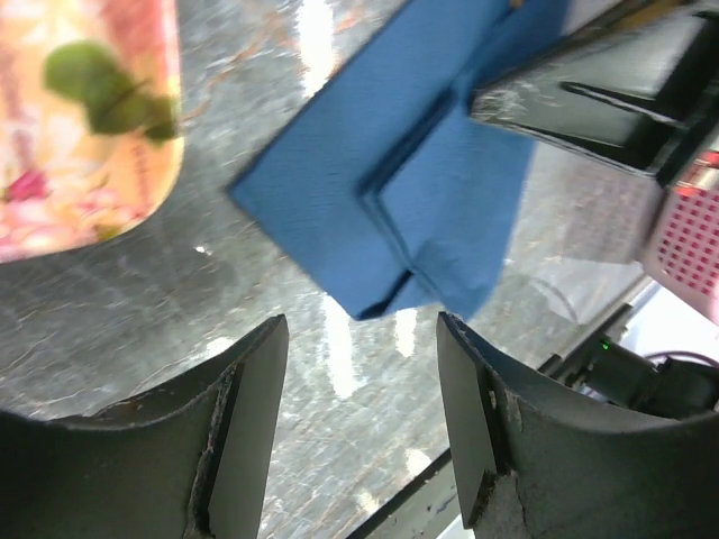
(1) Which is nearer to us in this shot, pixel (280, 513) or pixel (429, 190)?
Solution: pixel (429, 190)
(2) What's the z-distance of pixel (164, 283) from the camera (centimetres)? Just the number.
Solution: 13.6
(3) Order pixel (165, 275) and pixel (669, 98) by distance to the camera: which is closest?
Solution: pixel (165, 275)
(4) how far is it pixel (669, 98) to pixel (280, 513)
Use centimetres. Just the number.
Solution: 26.7
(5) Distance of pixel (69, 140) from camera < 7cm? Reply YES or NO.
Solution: NO
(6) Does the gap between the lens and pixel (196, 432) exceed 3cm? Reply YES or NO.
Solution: YES
